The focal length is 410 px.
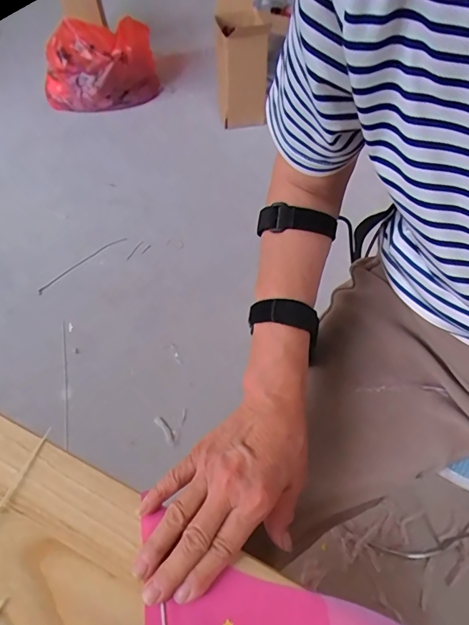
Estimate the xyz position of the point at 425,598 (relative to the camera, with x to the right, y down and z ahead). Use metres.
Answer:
(0.335, 0.502, 0.725)

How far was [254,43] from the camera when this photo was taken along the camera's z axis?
1.242m

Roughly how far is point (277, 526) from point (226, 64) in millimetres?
1317

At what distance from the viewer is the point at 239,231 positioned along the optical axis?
4.138ft

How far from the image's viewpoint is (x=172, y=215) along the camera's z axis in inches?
48.40

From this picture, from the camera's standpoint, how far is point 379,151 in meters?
0.277

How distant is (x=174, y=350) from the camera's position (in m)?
1.011

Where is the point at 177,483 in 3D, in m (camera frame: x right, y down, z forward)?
(-0.047, 0.141, 0.341)

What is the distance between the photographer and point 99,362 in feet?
3.289

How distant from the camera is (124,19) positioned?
1304mm

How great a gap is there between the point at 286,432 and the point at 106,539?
0.167m

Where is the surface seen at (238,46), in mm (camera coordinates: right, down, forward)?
(12, -796, 1240)

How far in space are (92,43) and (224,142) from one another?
1.584 feet

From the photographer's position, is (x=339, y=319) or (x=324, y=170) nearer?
(x=324, y=170)

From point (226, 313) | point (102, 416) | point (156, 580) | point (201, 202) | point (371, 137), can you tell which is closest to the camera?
point (371, 137)

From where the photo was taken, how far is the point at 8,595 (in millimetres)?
311

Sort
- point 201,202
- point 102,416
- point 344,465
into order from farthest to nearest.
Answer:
point 201,202
point 102,416
point 344,465

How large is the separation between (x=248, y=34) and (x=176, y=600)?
1390mm

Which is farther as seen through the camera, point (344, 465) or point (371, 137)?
point (344, 465)

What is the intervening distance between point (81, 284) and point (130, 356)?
10.11 inches

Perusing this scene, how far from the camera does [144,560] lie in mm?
314

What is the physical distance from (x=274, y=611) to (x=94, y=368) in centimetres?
78.5
